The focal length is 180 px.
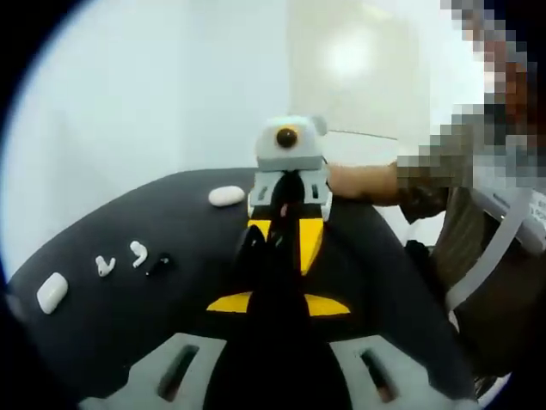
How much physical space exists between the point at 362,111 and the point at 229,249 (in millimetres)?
675

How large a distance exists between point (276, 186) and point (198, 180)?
402 millimetres

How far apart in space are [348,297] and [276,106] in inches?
25.93

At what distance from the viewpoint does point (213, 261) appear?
0.166 m

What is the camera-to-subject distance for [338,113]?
58.9cm

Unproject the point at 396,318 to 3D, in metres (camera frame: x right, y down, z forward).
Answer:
(0.087, 0.080, 0.088)

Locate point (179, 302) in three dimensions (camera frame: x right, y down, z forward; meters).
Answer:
(-0.074, 0.075, 0.114)

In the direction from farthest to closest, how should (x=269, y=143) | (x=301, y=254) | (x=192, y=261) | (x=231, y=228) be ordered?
1. (x=231, y=228)
2. (x=269, y=143)
3. (x=192, y=261)
4. (x=301, y=254)

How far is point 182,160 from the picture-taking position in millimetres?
728

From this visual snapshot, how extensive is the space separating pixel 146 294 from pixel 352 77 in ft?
2.611

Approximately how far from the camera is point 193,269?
15.3 centimetres

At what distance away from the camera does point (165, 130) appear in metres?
0.605

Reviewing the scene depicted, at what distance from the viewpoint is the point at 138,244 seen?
0.537 feet

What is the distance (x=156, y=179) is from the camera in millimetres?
609

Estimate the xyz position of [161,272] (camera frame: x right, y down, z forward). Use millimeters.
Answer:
(-110, 64, 146)

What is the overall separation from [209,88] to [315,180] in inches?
26.30

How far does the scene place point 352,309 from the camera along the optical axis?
105 millimetres

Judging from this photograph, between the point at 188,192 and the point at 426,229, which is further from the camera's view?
the point at 426,229

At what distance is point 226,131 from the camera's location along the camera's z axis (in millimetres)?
664

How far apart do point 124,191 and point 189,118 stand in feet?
1.305

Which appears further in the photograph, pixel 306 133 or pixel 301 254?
pixel 306 133

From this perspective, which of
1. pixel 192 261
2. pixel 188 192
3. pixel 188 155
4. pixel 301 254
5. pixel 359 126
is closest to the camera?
pixel 301 254

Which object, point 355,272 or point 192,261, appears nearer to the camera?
point 355,272
